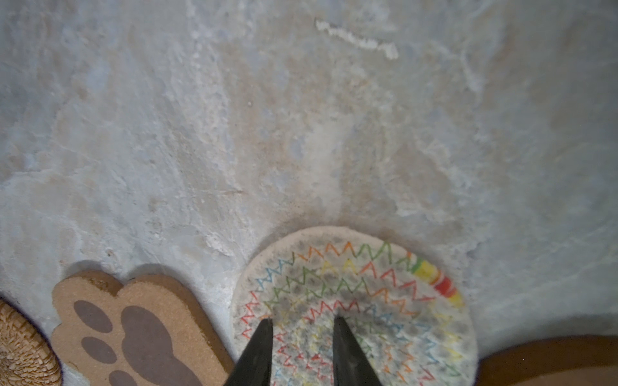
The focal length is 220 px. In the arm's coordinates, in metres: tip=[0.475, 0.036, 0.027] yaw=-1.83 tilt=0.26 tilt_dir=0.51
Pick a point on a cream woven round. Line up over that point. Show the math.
Cream woven round: pixel (354, 300)
Going straight down, the gripper lands at: (302, 320)
Offset right in the image ~ 0.022 m
Offset up in the image ~ 0.014 m
Image right, in the arm's axes = (cos(yaw), sin(yaw)) = (cos(-1.83), sin(-1.83)) = (-0.256, -0.967)
Image up, in the arm's axes = (-sin(yaw), cos(yaw)) = (0.967, -0.256)
Move = offset right * image right + offset up * image up = 0.022 * (-0.256, -0.967) + 0.014 * (0.967, -0.256) = (0.008, -0.025) m
Goal = tip + move = (0.475, 0.036) + (0.008, -0.025) = (0.483, 0.011) m
Distance to move = sqrt(0.008**2 + (-0.025)**2) = 0.026 m
Lined up to begin with (within 0.02 m)? 0.026 >= 0.02, so no
